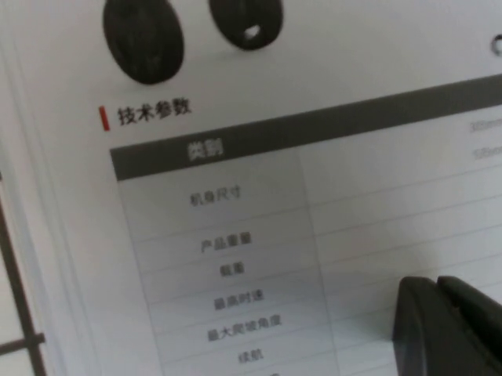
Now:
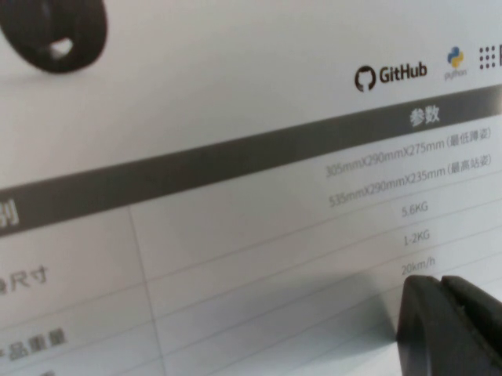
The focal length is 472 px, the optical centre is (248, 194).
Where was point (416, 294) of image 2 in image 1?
on the gripper
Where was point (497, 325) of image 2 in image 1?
on the gripper
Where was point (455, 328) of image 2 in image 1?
on the gripper
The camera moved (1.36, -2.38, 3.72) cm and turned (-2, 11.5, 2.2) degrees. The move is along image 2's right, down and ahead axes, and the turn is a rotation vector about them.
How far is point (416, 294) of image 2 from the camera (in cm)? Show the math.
Match in image 1: it moves with the camera, so can't triangulate
Depth ≈ 10.2 cm
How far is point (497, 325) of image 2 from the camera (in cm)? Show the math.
Match in image 1: it moves with the camera, so can't triangulate
Depth ≈ 8.7 cm
